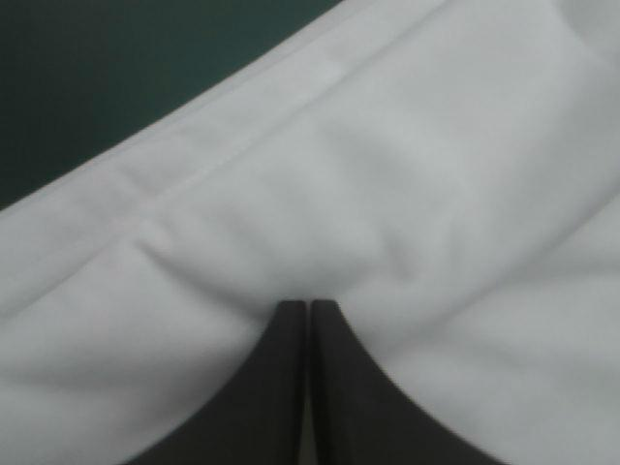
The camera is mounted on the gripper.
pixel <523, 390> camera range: 13 cm.
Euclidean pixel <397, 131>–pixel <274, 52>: 4 cm.
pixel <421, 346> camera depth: 13 cm.
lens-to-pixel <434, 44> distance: 13 cm.
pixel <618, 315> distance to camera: 13 cm.
